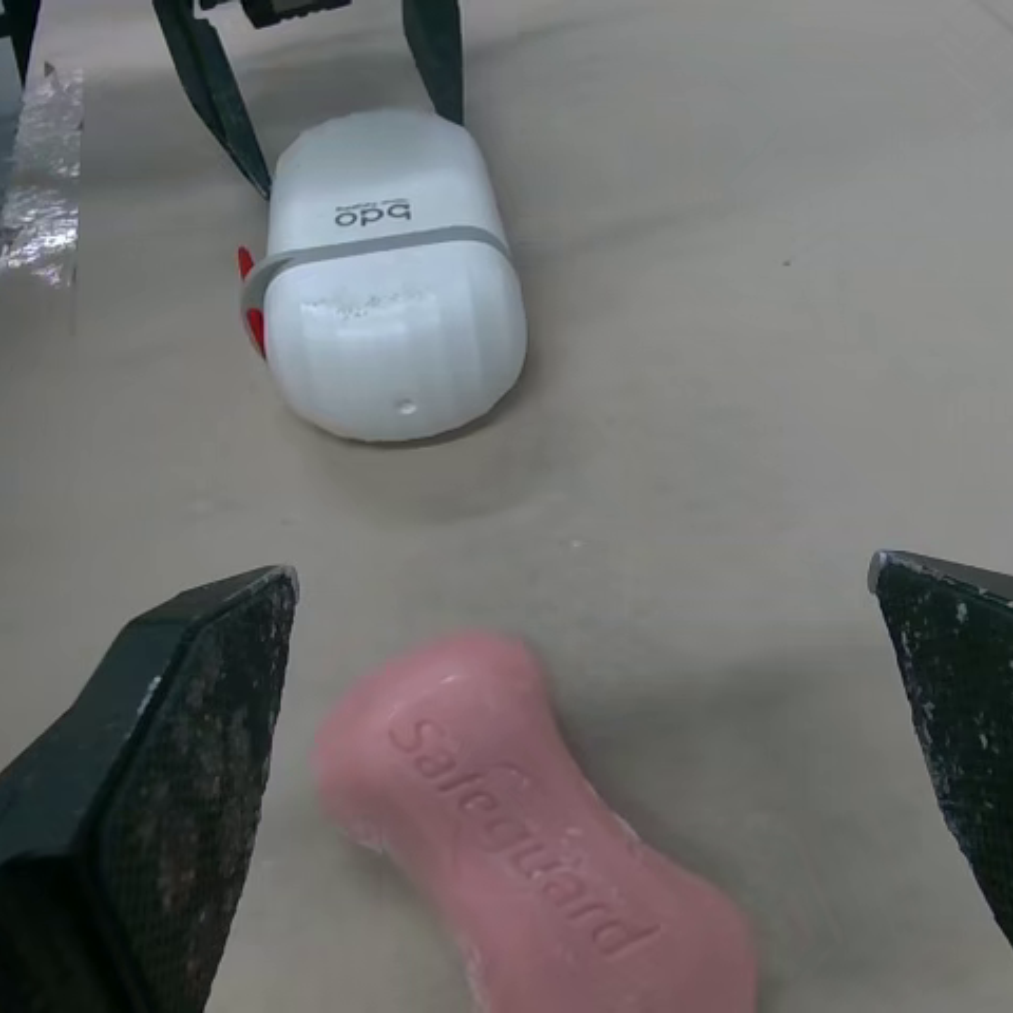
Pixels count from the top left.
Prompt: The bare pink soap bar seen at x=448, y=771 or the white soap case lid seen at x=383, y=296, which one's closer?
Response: The bare pink soap bar.

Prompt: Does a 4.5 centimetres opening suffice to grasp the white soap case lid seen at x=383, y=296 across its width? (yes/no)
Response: No.

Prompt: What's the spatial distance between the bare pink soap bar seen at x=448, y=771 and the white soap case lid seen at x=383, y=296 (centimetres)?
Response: 11.1 centimetres.

